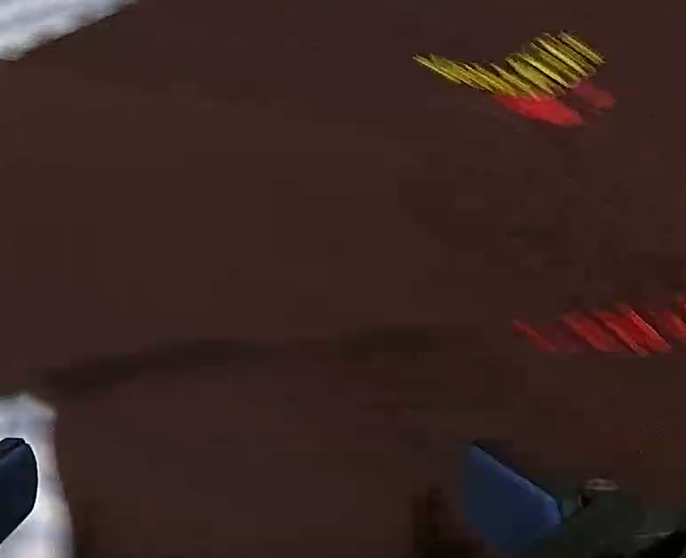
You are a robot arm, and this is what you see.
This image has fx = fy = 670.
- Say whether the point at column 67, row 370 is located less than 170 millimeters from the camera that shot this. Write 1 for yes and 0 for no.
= 0
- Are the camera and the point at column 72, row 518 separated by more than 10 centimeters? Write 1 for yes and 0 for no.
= 1
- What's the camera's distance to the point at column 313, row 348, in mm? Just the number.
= 244
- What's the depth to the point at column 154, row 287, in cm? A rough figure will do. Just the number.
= 25
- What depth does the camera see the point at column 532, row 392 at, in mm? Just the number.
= 234
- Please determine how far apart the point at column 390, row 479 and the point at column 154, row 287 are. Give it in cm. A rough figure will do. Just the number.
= 12
